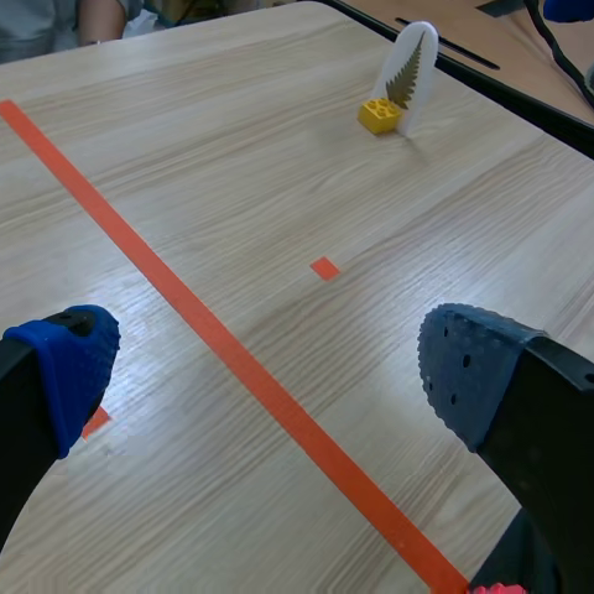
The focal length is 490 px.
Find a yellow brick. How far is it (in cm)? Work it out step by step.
Position in the image: (381, 114)
Edge pixels: (364, 104), (395, 128)
Size in pixels = sqrt((395 - 364)**2 + (128 - 104)**2) = 39 px
True size ~ 4.4 cm
Depth = focal length * true size / size in pixels = 490 * 4.4 / 39 = 55.3 cm
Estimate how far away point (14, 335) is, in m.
0.094
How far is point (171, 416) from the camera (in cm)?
29.8
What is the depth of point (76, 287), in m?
0.343
